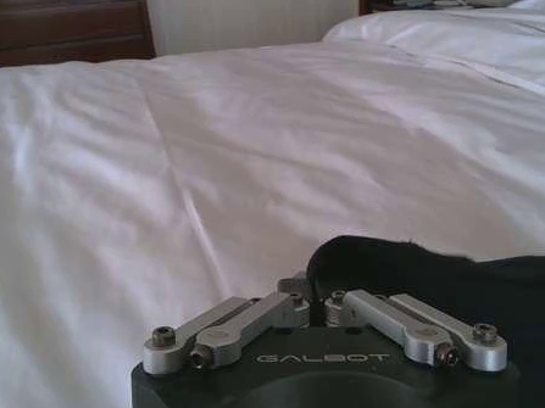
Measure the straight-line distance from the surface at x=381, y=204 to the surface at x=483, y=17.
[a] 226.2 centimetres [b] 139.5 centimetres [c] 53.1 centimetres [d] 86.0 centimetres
d
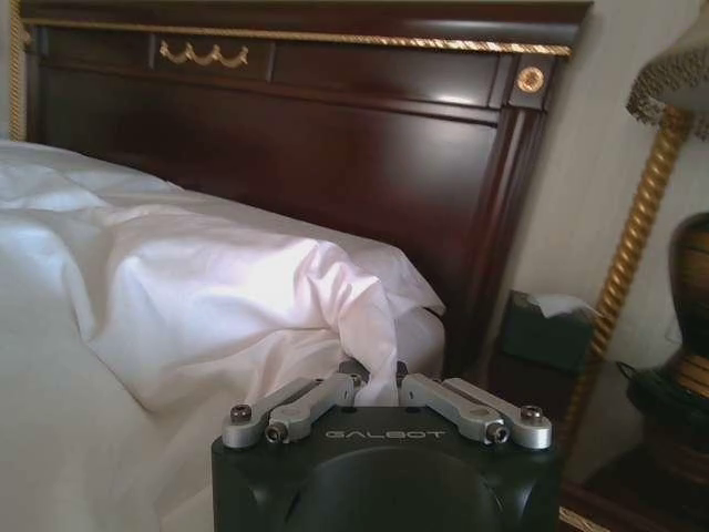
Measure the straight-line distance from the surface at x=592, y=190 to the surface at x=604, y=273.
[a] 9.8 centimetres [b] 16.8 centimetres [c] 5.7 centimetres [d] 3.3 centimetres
b
